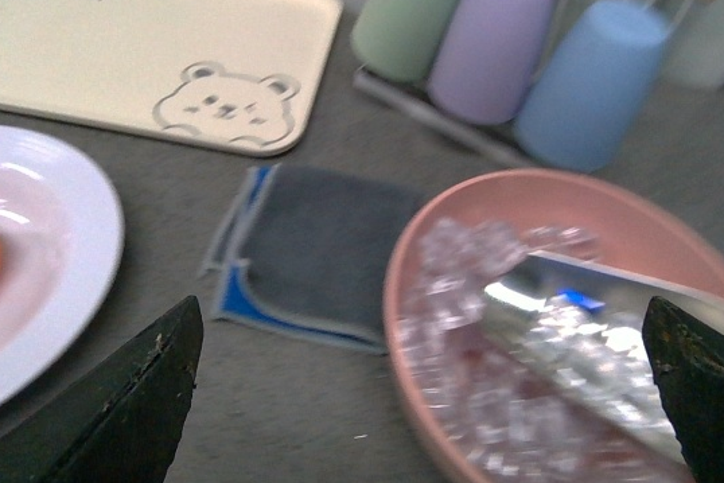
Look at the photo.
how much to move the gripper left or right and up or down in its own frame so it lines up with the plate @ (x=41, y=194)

Left 0.24 m and down 0.12 m.

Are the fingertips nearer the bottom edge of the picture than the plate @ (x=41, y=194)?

Yes.

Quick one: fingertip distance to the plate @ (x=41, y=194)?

About 0.36 m.

